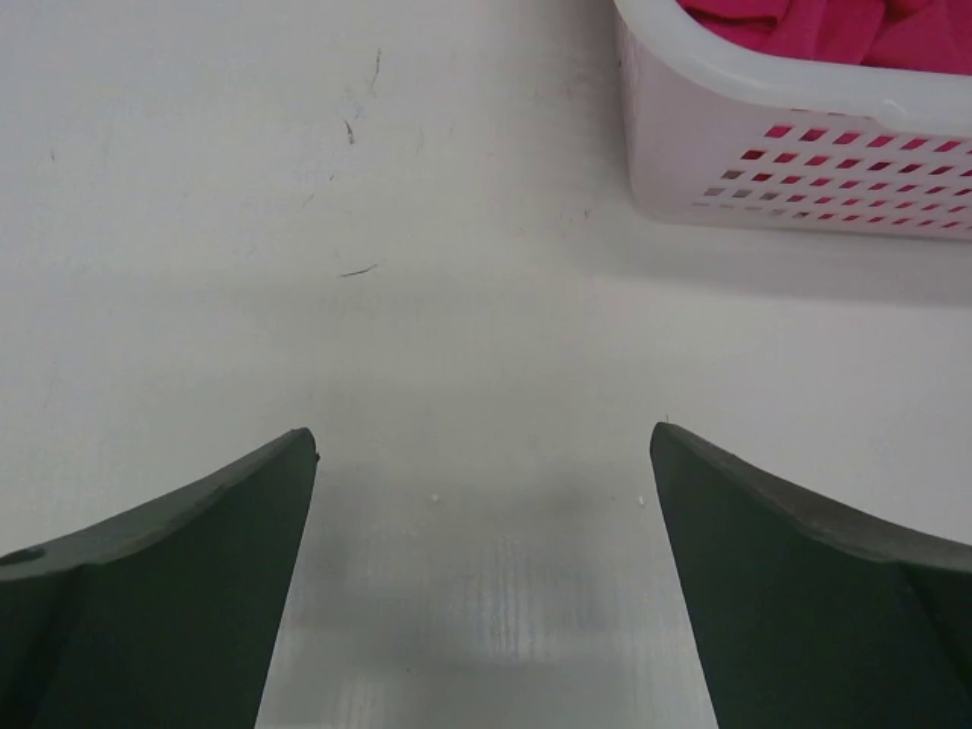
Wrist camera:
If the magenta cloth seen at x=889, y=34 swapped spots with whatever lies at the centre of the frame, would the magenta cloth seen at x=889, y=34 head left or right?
left
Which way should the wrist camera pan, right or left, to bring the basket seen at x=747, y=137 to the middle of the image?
right
